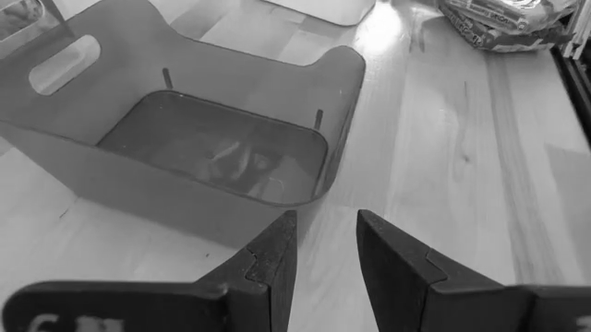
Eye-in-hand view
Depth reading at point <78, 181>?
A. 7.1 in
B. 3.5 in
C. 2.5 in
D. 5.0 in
A
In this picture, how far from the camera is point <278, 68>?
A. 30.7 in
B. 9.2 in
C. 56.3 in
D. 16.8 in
B
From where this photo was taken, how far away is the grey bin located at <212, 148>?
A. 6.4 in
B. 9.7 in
B
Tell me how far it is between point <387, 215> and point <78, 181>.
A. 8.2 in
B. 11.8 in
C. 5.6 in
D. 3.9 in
A
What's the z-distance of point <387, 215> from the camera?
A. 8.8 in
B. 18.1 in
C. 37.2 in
A
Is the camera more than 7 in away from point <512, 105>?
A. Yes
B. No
A
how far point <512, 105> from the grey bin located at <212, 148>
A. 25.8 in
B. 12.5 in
B
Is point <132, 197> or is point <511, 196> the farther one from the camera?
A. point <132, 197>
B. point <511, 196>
B
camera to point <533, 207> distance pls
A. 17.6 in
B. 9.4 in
B
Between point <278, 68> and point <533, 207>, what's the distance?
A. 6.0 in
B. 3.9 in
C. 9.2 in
C
